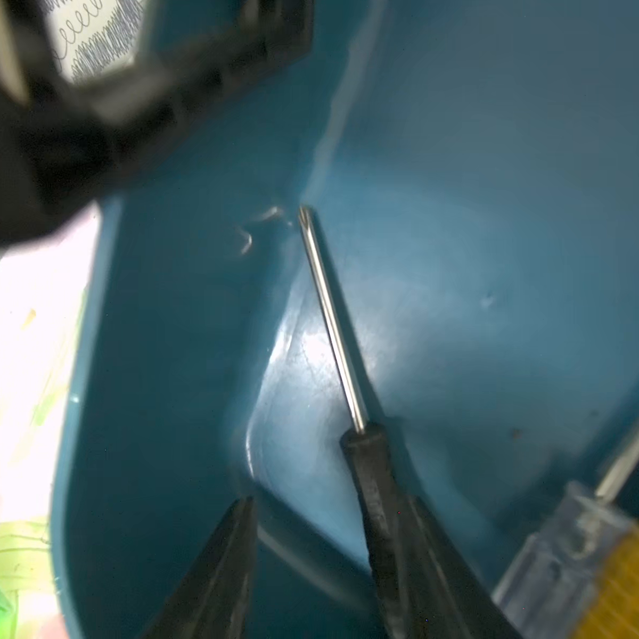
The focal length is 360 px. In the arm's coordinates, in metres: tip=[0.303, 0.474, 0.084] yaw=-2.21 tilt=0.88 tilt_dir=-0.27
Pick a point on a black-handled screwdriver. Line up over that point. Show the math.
Black-handled screwdriver: at (370, 486)
Where the gripper would land: (355, 505)
Offset right in the picture ≈ 0.006 m
Offset up in the picture ≈ 0.006 m
Picture right, in the arm's axes = (cos(yaw), sin(yaw)) = (cos(-2.21), sin(-2.21)) = (-0.597, -0.803)
Picture up, in the arm's axes = (-sin(yaw), cos(yaw)) = (0.803, -0.597)
Move = offset right · picture right + offset up · picture up = 0.006 · (-0.597, -0.803) + 0.006 · (0.803, -0.597) = (0.001, -0.008) m
Target = tip + move = (0.303, 0.474) + (0.001, -0.008) = (0.304, 0.466) m
Distance to move = √(0.001² + (-0.008)²) = 0.008 m
Lined up before moving (within 0.02 m)? 0.008 < 0.02, so yes
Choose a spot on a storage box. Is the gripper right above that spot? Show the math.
Storage box: at (590, 139)
Where the gripper would land: (355, 505)
Offset right in the picture ≈ 0.078 m
Offset up in the picture ≈ 0.091 m
Picture right, in the arm's axes = (cos(yaw), sin(yaw)) = (cos(-2.21), sin(-2.21)) = (-0.597, -0.803)
Picture up, in the arm's axes = (-sin(yaw), cos(yaw)) = (0.803, -0.597)
Move = offset right · picture right + offset up · picture up = 0.078 · (-0.597, -0.803) + 0.091 · (0.803, -0.597) = (0.027, -0.117) m
Target = tip + move = (0.303, 0.474) + (0.027, -0.117) = (0.330, 0.357) m
Distance to move = √(0.027² + (-0.117)²) = 0.120 m
Lined up (within 0.02 m)? 0.120 ≥ 0.02, so no
